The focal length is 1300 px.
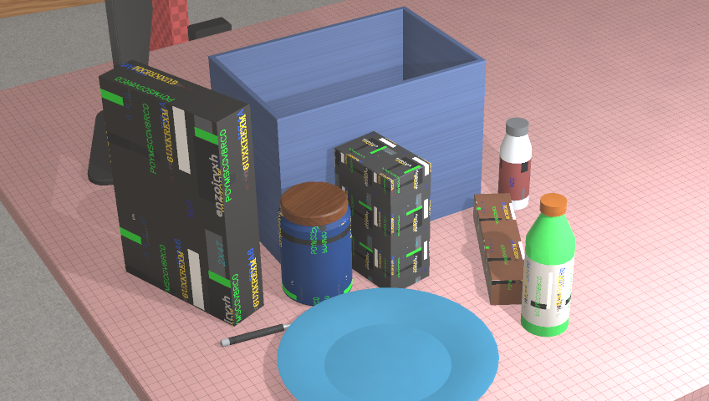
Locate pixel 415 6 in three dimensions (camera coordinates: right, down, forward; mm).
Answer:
(110, -352, 2344)

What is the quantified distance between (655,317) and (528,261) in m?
0.188

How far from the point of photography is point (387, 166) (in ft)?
5.073

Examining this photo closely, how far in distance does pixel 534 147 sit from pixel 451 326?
1.516 ft

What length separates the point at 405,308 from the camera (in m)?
1.566

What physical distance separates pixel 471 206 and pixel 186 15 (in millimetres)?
2317

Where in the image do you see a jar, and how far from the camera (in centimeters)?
[315,242], 153.5 centimeters

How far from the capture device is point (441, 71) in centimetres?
163.8

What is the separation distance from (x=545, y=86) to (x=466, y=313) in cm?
63.8

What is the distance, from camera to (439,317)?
155.0 cm

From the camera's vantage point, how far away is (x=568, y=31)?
2243mm

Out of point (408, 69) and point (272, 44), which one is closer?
point (272, 44)

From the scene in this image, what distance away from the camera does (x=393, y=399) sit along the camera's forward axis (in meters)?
1.438

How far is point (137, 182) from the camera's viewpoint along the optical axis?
1556mm

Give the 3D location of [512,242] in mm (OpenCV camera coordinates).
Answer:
(200, 53, 1633)

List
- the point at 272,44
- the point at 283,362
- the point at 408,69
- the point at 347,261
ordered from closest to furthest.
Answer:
the point at 283,362 → the point at 347,261 → the point at 272,44 → the point at 408,69

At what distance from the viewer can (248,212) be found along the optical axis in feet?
4.947

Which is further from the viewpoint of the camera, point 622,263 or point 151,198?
point 622,263
